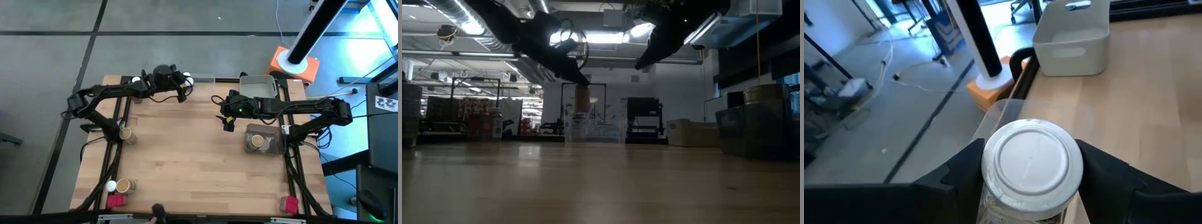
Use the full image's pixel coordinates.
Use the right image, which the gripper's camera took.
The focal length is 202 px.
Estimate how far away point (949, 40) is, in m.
2.701
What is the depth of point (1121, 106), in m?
0.323
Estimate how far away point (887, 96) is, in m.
2.384
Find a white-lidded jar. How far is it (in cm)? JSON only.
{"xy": [1031, 163], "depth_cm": 8.6}
